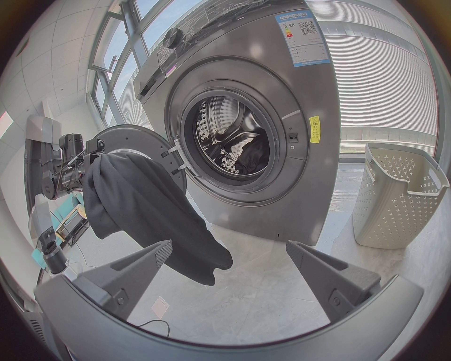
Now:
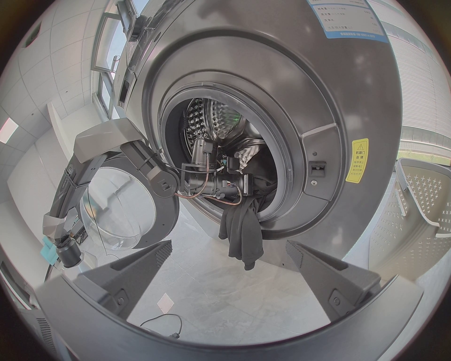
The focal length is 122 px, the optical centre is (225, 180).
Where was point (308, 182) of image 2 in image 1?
[288, 147]
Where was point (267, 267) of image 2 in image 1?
[264, 242]
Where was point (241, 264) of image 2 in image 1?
[241, 241]
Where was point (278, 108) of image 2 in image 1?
[268, 102]
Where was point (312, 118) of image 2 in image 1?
[287, 107]
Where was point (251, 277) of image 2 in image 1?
[250, 252]
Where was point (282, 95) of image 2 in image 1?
[270, 95]
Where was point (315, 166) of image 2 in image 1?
[291, 136]
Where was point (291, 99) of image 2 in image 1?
[275, 97]
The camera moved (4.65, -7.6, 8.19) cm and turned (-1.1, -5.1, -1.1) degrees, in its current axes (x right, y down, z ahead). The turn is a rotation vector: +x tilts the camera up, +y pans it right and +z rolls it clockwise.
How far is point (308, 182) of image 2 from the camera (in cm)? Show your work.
Match in image 1: (288, 147)
Lens distortion: too large to triangulate
Depth by eye ≈ 14.9 cm
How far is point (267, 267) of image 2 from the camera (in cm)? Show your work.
Match in image 1: (264, 242)
Lens distortion: too large to triangulate
Depth by eye ≈ 43.0 cm
